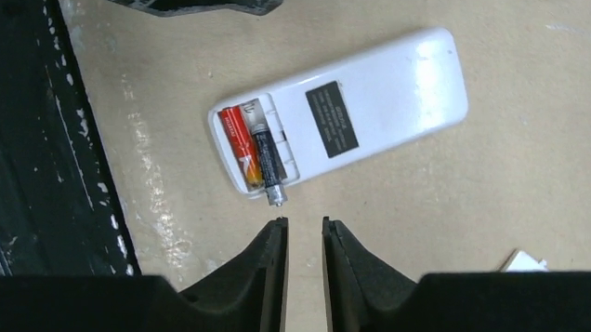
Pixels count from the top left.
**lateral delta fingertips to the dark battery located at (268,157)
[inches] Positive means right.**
-0.8

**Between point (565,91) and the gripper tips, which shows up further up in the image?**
point (565,91)

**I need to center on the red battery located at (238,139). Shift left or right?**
left

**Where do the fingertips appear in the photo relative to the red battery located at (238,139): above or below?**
below

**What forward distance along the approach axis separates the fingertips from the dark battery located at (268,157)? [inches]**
2.1

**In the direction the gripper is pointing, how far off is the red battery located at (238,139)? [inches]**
2.4

